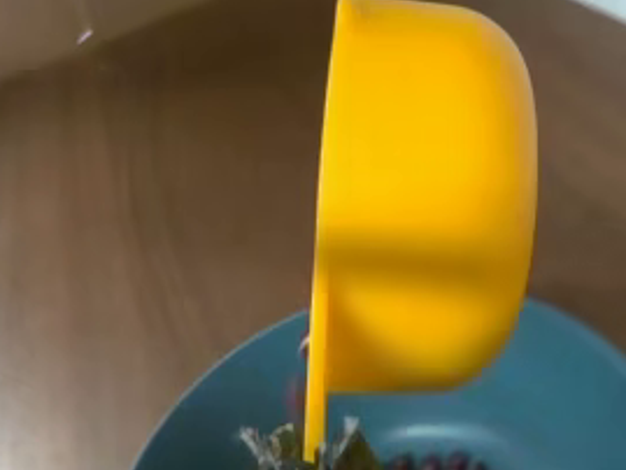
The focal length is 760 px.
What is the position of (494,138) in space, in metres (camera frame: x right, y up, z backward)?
(0.024, 0.013, -0.099)

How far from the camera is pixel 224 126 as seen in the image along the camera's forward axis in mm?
647

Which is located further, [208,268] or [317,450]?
[208,268]

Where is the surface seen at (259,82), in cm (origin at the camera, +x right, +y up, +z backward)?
(-4.9, 14.2, -69.4)

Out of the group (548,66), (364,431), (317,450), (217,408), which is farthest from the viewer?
(548,66)

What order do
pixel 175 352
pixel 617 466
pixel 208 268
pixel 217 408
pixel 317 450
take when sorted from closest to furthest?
1. pixel 317 450
2. pixel 617 466
3. pixel 217 408
4. pixel 175 352
5. pixel 208 268

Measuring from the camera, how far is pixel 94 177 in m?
0.64

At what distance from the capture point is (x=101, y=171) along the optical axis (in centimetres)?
64.6

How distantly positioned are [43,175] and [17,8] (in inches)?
11.68

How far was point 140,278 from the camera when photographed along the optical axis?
511 mm

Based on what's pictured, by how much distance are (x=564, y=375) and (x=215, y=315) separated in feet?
0.83

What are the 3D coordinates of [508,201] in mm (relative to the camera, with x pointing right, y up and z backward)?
(25, 4, -98)

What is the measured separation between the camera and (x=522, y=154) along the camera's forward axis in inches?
3.96

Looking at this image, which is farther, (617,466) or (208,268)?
(208,268)

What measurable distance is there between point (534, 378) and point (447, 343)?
0.17 m

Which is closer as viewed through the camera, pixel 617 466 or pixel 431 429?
pixel 617 466

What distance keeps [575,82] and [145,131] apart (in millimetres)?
371

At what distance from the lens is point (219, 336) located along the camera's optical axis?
0.44 m

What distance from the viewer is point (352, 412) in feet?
0.99

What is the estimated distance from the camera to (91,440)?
408 millimetres

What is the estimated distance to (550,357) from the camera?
0.25 m

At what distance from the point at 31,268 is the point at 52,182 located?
0.12 metres
